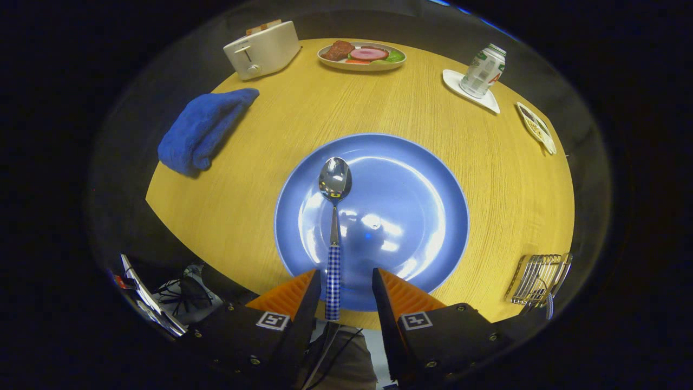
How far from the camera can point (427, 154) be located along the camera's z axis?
18.3cm

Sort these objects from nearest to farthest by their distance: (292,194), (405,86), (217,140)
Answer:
(292,194) < (217,140) < (405,86)

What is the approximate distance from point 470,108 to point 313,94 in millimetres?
293

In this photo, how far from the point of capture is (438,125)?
224 millimetres

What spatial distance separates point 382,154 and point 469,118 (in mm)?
201

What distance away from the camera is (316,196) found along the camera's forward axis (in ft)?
0.642

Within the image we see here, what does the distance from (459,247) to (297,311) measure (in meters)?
0.170

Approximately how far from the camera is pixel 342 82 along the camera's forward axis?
258 mm

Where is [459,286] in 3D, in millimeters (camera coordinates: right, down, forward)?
(144, 128, 176)

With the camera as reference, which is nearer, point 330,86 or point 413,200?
point 413,200

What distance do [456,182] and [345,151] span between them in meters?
0.133

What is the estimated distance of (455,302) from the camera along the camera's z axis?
0.561 ft

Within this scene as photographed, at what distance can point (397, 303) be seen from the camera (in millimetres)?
91

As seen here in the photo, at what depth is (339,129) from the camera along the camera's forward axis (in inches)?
9.11

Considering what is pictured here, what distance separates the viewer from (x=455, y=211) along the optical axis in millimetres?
178

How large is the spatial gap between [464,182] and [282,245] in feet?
0.787

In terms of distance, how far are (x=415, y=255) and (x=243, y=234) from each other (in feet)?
0.723

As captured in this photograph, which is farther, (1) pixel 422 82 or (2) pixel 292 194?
(1) pixel 422 82

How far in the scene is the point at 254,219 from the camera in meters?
0.210

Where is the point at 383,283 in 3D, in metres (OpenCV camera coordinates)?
(0.025, 0.070, 0.119)

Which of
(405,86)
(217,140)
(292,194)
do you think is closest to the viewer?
(292,194)

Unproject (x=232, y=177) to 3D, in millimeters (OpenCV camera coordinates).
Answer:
(-181, -43, 227)

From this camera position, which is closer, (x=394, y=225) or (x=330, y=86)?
(x=394, y=225)
